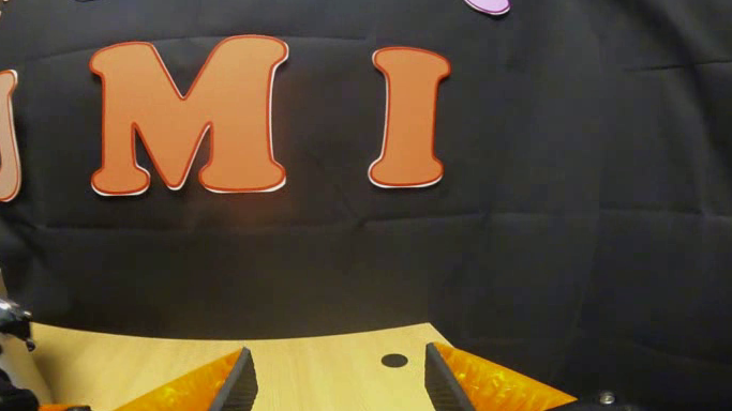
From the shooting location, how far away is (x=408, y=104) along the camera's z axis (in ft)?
2.005

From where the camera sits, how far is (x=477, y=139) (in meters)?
0.678

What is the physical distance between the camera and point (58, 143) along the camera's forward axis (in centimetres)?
42.9

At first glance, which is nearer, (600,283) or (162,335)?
(162,335)

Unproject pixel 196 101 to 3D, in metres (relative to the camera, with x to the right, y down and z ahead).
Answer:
(-0.275, -0.198, 0.491)

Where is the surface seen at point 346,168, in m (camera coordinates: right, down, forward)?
(-0.033, -0.074, 0.602)

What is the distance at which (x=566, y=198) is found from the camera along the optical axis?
0.726 metres

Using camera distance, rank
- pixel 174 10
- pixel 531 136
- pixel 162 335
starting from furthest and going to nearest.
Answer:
pixel 531 136
pixel 162 335
pixel 174 10

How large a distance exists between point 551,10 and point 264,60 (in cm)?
74.2

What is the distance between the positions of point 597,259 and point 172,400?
93.6 cm

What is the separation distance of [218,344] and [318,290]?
0.260 metres

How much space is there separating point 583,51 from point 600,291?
694 millimetres

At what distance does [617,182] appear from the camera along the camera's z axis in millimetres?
697

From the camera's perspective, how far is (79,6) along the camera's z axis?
1.242 ft

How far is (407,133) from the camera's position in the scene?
2.042 ft

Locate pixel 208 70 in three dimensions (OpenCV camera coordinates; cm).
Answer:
(-25.7, -25.9, 48.6)

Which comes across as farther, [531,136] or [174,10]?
[531,136]

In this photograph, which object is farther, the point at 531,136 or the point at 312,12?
the point at 531,136

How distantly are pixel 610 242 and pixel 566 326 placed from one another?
0.287m

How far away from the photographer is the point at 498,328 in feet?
2.648

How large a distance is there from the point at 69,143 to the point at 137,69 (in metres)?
0.205

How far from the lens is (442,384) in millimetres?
115

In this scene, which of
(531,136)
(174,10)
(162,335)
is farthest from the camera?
(531,136)
